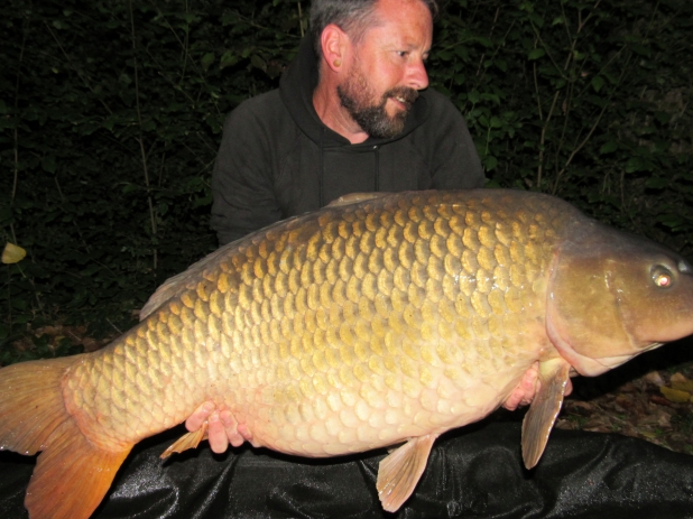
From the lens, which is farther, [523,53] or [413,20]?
[523,53]

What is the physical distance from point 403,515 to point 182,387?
815 millimetres

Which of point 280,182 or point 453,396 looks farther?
point 280,182

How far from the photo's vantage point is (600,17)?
312 cm

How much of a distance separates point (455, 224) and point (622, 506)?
3.40ft

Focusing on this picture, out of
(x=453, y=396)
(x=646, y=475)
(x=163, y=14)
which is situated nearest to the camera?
(x=453, y=396)

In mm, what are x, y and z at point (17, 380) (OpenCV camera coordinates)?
(-685, 252, 1470)

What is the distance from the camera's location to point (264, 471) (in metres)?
1.95

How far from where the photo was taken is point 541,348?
131 cm

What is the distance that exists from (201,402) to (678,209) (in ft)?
8.92

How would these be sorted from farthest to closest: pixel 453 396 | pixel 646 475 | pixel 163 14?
1. pixel 163 14
2. pixel 646 475
3. pixel 453 396

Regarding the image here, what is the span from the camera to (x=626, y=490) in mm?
1852

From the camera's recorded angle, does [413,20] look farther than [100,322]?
No

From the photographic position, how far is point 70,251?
11.0ft

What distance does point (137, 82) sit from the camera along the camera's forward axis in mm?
3085

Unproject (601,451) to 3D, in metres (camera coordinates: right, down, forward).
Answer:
(0.68, 0.51, 1.89)

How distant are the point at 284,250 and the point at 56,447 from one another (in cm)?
65

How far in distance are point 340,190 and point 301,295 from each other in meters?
0.85

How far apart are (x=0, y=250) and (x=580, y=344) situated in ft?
9.10

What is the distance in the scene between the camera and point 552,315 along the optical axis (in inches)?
50.6

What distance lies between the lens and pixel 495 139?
130 inches

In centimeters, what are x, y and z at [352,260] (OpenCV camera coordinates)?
(1, 0, 130)

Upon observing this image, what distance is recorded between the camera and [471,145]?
7.08ft
